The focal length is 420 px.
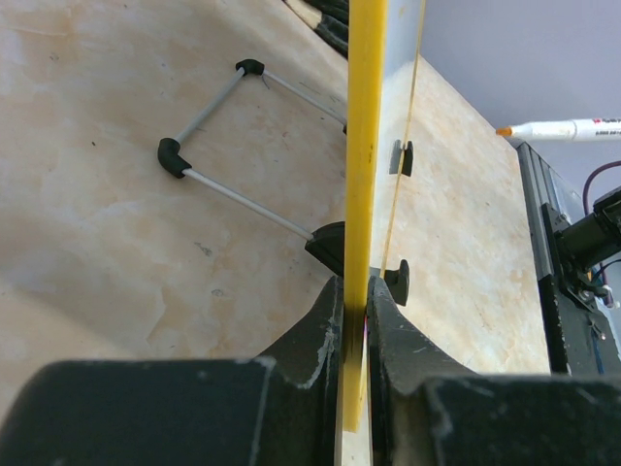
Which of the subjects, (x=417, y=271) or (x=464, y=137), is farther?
(x=464, y=137)

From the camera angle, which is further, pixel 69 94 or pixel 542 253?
pixel 542 253

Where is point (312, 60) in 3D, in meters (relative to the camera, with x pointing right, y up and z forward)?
(0.003, 0.178, 0.434)

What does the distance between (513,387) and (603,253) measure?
23.36 inches

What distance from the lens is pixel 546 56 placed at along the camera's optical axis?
694mm

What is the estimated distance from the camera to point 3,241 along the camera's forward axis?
180 millimetres

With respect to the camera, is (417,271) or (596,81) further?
(596,81)

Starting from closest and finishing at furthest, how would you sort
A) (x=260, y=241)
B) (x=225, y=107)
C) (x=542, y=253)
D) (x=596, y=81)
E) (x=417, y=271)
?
(x=260, y=241)
(x=225, y=107)
(x=417, y=271)
(x=542, y=253)
(x=596, y=81)

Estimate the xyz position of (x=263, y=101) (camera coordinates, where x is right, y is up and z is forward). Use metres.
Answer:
(-0.037, 0.106, 0.342)

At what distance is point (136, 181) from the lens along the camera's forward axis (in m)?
0.232

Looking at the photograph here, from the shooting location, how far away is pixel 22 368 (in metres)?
0.161

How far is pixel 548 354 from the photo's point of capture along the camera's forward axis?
40.2 cm

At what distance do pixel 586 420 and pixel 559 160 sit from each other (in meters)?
0.913

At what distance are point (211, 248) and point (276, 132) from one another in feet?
0.426

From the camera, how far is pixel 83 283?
0.187m

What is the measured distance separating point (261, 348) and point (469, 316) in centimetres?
19.8

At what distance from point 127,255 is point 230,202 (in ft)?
0.239

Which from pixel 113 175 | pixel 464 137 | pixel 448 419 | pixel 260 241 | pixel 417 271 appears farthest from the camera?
pixel 464 137

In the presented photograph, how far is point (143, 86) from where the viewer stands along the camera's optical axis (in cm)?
27.3

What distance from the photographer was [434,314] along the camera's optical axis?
0.311 metres

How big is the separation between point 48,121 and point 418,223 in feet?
0.915

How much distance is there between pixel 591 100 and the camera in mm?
711

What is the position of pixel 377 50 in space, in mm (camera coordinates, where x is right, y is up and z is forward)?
(12, 32, 72)
